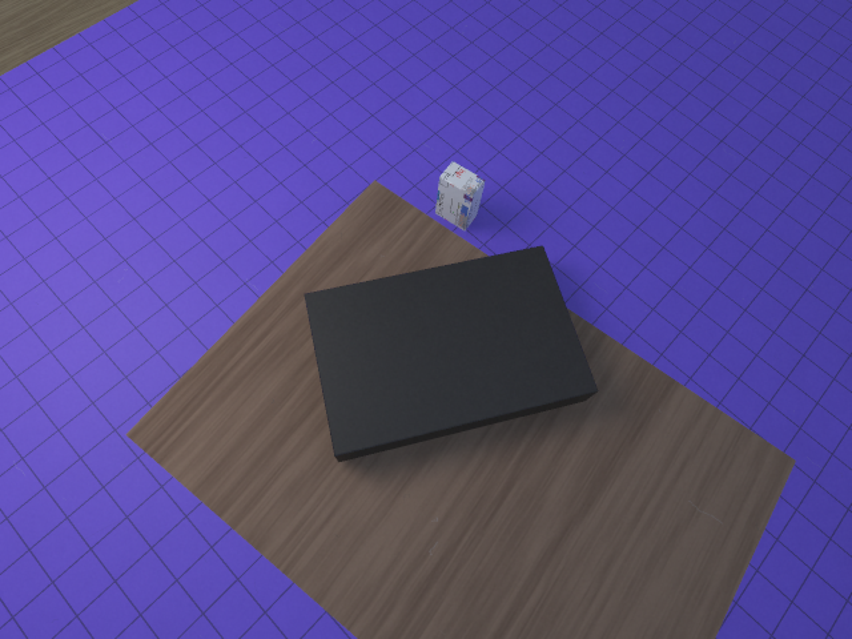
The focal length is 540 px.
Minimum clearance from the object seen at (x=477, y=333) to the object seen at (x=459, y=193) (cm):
4.3
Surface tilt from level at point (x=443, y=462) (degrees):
0
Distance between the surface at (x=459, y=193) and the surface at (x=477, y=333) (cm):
11.4
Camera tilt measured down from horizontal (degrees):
68
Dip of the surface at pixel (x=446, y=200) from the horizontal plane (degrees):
90
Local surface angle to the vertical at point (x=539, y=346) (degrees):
90
